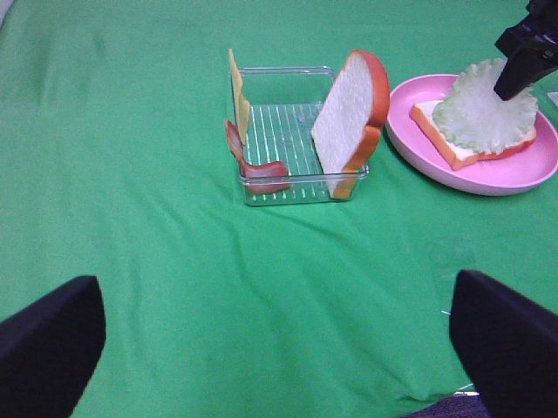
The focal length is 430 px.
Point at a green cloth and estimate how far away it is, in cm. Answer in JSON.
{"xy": [293, 309], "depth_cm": 38.8}
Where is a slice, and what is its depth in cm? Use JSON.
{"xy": [350, 122], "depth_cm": 43.5}
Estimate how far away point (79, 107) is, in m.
0.546
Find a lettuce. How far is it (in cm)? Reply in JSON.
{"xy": [479, 122], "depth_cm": 51.3}
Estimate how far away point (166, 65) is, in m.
0.618
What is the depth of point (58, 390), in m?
0.098
